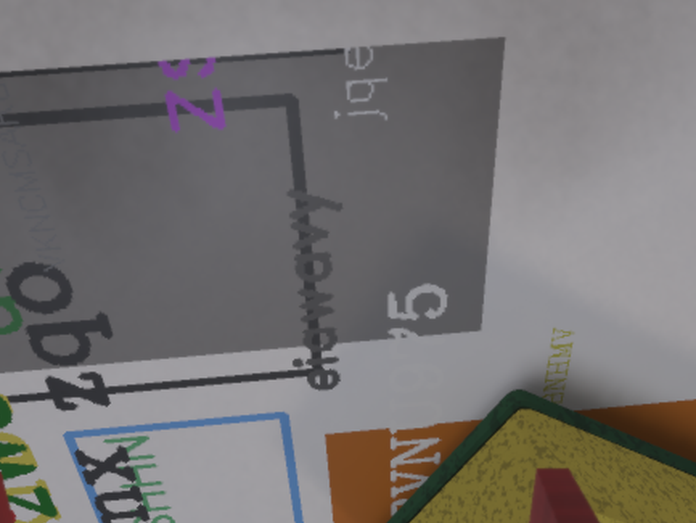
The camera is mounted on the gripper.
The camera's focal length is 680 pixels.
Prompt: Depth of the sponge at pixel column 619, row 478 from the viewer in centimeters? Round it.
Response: ~16 centimetres

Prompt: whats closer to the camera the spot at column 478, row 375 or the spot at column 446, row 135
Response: The spot at column 446, row 135

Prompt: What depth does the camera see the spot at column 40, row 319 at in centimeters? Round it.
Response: ~15 centimetres

